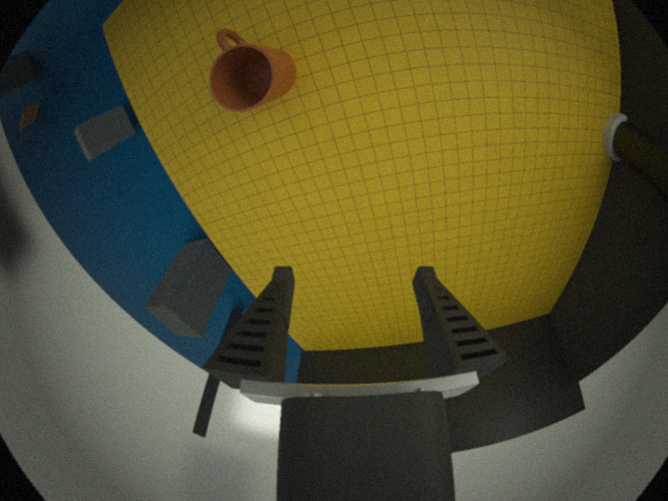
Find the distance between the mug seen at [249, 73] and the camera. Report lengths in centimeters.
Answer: Maybe 22.7 cm.
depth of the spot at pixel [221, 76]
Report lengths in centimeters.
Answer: The depth is 18.4 cm.
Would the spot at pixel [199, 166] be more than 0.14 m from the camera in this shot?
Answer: yes
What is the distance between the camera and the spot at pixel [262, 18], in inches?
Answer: It's 7.1 in away.
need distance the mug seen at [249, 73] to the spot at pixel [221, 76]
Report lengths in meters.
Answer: About 0.058 m apart.
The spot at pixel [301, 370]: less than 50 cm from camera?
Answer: no
